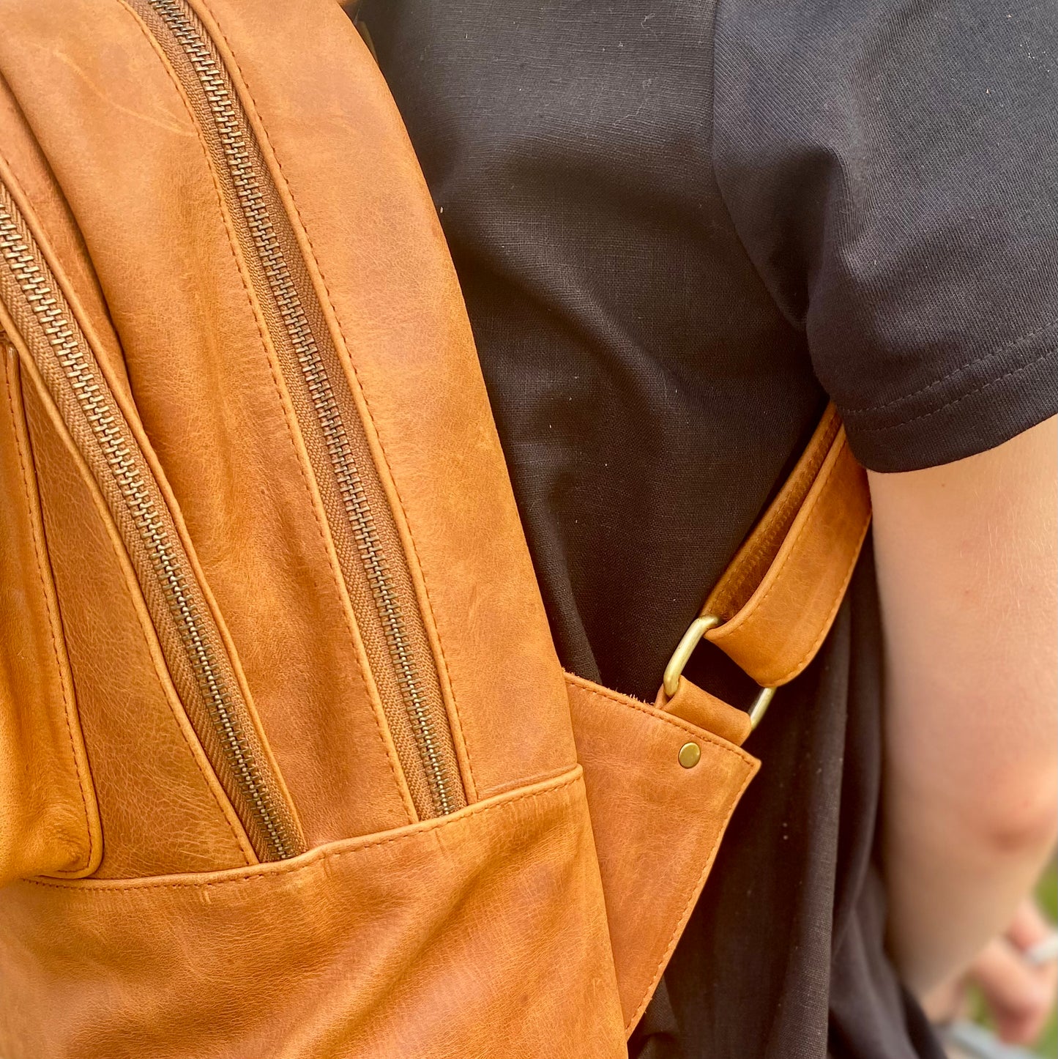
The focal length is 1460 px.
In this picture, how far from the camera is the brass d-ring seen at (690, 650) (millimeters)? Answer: I'd estimate 477 mm.
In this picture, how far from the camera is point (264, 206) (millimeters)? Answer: I'd estimate 417 mm.
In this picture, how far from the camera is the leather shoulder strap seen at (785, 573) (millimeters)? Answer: I'd estimate 474 mm.
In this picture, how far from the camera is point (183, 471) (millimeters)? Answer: I'd estimate 411 mm.
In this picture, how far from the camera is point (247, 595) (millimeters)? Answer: I'd estimate 420 mm.
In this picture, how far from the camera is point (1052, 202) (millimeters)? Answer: I'd estimate 400 mm.
